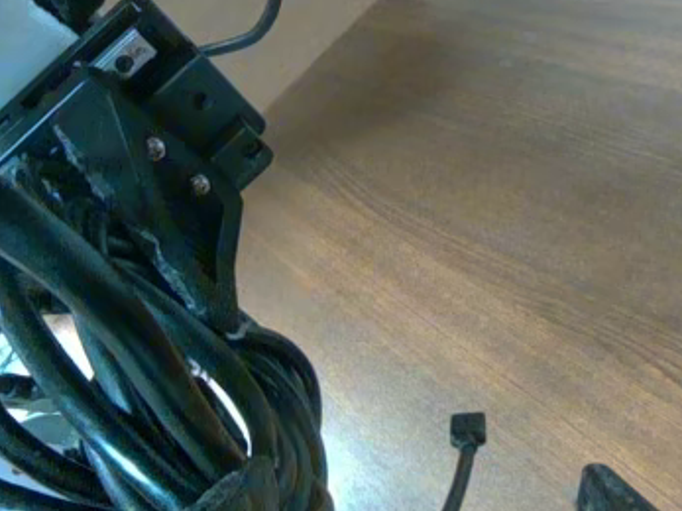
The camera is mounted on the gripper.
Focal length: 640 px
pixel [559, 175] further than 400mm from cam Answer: yes
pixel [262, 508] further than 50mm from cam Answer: yes
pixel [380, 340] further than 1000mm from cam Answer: no
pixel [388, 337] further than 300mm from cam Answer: yes
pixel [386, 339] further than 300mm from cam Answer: yes
